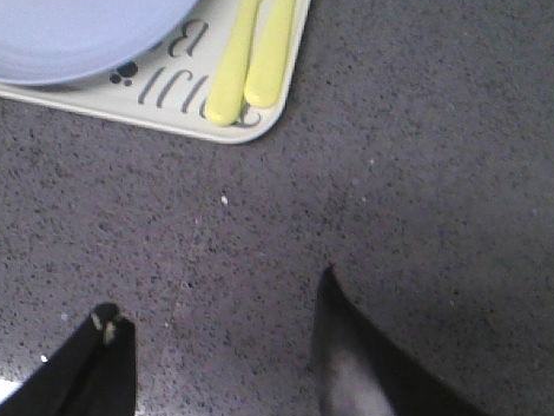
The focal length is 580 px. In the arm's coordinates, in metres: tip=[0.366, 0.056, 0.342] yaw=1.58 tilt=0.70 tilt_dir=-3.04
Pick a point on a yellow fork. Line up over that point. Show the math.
Yellow fork: at (255, 90)
Going straight down, the gripper lands at: (252, 371)
Gap right in the picture ≈ 0.009 m
Gap up in the picture ≈ 0.166 m
Picture right, in the arm's axes = (cos(yaw), sin(yaw)) = (cos(1.58), sin(1.58)) = (-0.009, 1.000)
Picture up, in the arm's axes = (-sin(yaw), cos(yaw)) = (-1.000, -0.009)
Move = gap right × picture right + gap up × picture up = 0.009 × (-0.009, 1.000) + 0.166 × (-1.000, -0.009) = (-0.166, 0.008) m
New position = tip + move = (0.366, 0.056) + (-0.166, 0.008) = (0.200, 0.064) m
Distance to move = √((-0.166)² + 0.008²) = 0.166 m
Lined up to begin with (within 0.02 m)? 0.166 ≥ 0.02, so no
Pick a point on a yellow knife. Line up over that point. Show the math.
Yellow knife: at (224, 105)
Going straight down, the gripper lands at: (252, 371)
Gap right in the picture ≈ -0.011 m
Gap up in the picture ≈ 0.157 m
Picture right, in the arm's axes = (cos(yaw), sin(yaw)) = (cos(1.58), sin(1.58)) = (-0.009, 1.000)
Picture up, in the arm's axes = (-sin(yaw), cos(yaw)) = (-1.000, -0.009)
Move = gap right × picture right + gap up × picture up = -0.011 × (-0.009, 1.000) + 0.157 × (-1.000, -0.009) = (-0.157, -0.012) m
New position = tip + move = (0.366, 0.056) + (-0.157, -0.012) = (0.209, 0.044) m
Distance to move = √((-0.157)² + (-0.012)²) = 0.157 m
Lined up to begin with (within 0.02 m)? 0.157 ≥ 0.02, so no
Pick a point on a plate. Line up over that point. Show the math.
Plate: at (12, 25)
Going straight down, the gripper lands at: (252, 371)
Gap right in the picture ≈ -0.153 m
Gap up in the picture ≈ 0.224 m
Picture right, in the arm's axes = (cos(yaw), sin(yaw)) = (cos(1.58), sin(1.58)) = (-0.009, 1.000)
Picture up, in the arm's axes = (-sin(yaw), cos(yaw)) = (-1.000, -0.009)
Move = gap right × picture right + gap up × picture up = -0.153 × (-0.009, 1.000) + 0.224 × (-1.000, -0.009) = (-0.223, -0.155) m
New position = tip + move = (0.366, 0.056) + (-0.223, -0.155) = (0.143, -0.099) m
Distance to move = √((-0.223)² + (-0.155)²) = 0.272 m
Lined up to begin with (within 0.02 m)? 0.272 ≥ 0.02, so no
